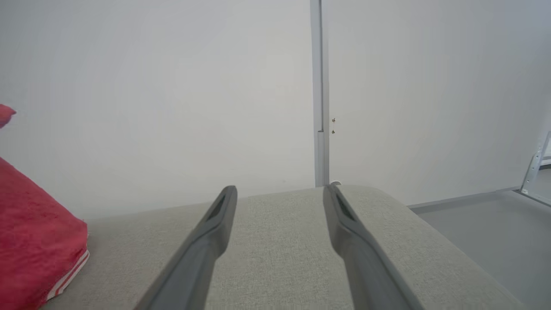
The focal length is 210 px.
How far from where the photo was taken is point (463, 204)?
0.880 m

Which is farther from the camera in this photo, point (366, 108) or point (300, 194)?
point (366, 108)

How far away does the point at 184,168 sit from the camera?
2.025 feet

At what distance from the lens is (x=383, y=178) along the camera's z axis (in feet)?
2.585

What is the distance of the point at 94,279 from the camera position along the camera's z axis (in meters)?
0.296

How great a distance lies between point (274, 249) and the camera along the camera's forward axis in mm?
326

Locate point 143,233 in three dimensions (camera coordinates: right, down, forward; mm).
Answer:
(-240, 145, 390)

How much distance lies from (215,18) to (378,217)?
588 mm

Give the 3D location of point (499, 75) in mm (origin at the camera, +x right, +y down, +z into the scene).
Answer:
(831, -293, 741)

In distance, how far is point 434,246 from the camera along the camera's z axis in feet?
1.016

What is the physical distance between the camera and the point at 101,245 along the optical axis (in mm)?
365

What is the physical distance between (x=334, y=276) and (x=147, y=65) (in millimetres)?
607

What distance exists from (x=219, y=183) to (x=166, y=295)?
0.604 m

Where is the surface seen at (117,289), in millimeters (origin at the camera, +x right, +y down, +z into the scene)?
(-209, 180, 278)

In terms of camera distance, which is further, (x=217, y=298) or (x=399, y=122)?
(x=399, y=122)

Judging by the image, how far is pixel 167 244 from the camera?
0.353 m

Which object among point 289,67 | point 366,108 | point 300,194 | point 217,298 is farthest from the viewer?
point 366,108

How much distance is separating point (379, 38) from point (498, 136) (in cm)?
66.3

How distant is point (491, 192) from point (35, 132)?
1.612 meters

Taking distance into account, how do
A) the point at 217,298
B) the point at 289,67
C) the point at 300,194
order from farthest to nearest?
the point at 289,67 > the point at 300,194 > the point at 217,298

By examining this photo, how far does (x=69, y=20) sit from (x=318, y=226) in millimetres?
721

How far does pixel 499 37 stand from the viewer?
701mm
